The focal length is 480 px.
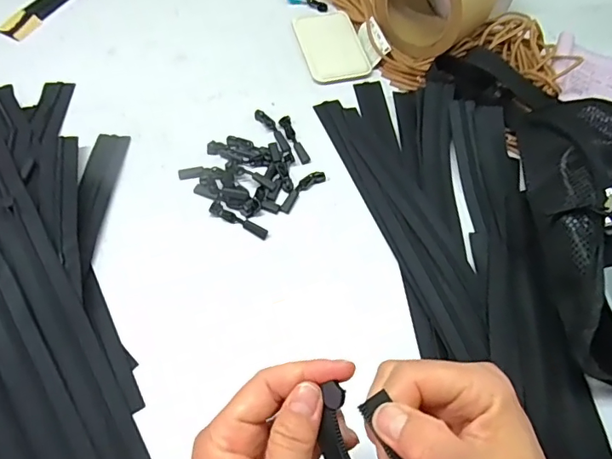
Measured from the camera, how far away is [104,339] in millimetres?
375

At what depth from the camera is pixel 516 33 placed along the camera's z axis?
0.526 meters

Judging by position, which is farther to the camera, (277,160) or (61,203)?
(277,160)

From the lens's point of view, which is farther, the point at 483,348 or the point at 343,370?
the point at 483,348

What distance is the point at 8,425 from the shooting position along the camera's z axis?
0.333 m

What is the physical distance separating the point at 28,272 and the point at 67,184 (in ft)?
0.285

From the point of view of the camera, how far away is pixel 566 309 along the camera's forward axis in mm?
397

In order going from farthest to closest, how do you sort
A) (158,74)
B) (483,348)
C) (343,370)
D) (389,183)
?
(158,74) > (389,183) > (483,348) > (343,370)

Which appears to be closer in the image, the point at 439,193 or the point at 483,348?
the point at 483,348

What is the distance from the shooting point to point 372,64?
0.532 meters

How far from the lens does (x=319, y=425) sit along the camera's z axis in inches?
9.57

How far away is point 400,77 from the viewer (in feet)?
1.724

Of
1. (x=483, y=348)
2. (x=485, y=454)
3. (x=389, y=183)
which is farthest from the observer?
(x=389, y=183)

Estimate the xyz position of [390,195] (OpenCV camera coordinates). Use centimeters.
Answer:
(7.9, -3.2, 45.2)

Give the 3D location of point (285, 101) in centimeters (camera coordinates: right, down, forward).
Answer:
(-2.1, -13.5, 50.5)

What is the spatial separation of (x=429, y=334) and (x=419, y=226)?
0.096m

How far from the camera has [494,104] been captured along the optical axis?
0.491 m

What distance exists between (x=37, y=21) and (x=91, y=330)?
37.5cm

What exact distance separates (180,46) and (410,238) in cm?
32.9

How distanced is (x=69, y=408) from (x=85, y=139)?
24.6 cm

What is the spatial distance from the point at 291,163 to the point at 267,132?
0.142 ft

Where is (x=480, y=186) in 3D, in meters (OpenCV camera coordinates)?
(0.170, -0.043, 0.469)

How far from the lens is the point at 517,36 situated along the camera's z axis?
0.529 meters
